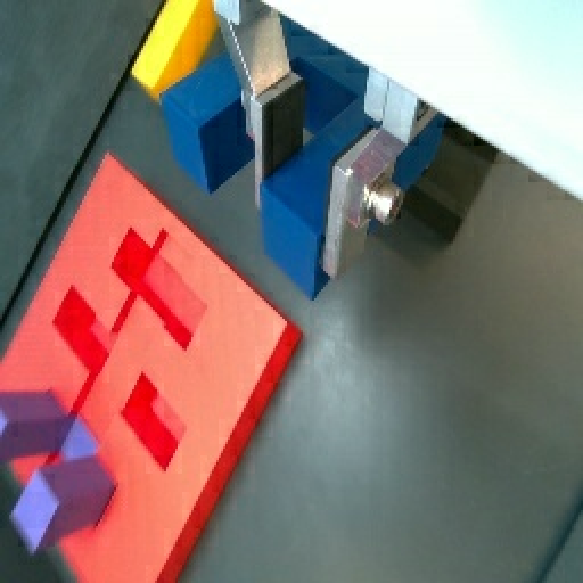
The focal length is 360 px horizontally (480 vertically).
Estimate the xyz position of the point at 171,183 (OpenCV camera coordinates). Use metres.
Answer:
(-0.123, -0.091, 0.389)

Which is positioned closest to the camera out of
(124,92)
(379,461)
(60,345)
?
(379,461)

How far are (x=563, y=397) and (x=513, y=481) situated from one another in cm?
5.9

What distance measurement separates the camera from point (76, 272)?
340mm

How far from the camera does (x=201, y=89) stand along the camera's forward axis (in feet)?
0.609

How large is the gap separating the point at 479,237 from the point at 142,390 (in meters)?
0.310

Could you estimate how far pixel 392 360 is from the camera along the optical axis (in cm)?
29.7

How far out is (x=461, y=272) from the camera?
292 millimetres

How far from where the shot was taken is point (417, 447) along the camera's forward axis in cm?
28.3

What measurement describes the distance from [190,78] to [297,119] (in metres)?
0.075

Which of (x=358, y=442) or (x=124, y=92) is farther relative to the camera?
(x=124, y=92)

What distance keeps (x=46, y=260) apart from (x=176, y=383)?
254 mm

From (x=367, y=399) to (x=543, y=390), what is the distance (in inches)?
5.07

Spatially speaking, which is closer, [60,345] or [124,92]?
[60,345]

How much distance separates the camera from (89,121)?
0.421 m

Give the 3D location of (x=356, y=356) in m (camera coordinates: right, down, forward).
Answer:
(0.062, 0.040, 0.307)

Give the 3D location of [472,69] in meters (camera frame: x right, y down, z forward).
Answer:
(0.033, -0.030, 0.063)

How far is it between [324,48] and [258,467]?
0.831ft

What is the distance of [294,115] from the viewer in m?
0.149

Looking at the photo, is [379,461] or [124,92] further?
[124,92]

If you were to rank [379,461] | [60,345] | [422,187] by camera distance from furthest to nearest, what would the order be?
[60,345]
[379,461]
[422,187]

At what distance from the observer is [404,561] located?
273 mm

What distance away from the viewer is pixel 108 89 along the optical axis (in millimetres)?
422
